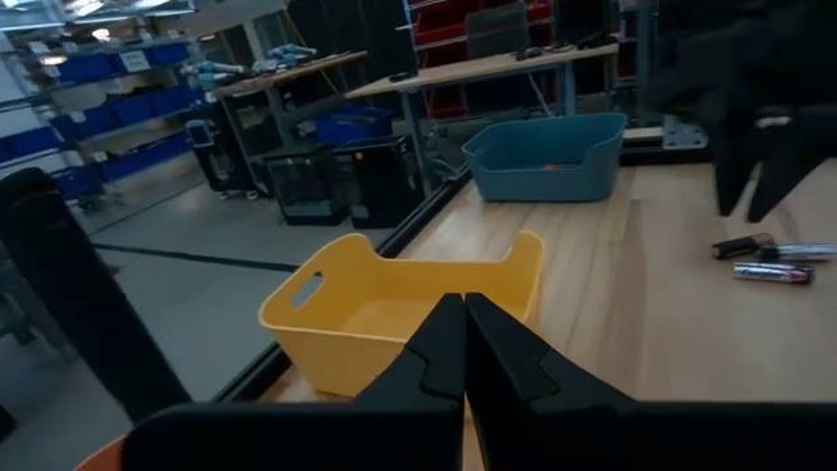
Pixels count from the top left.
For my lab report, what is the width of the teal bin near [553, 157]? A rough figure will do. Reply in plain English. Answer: I'd put it at 19 centimeters.
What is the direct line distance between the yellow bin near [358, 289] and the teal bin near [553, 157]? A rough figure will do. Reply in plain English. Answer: Close to 40 centimeters.
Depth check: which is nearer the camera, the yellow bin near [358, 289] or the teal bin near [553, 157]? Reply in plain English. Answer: The yellow bin is nearer the lens.
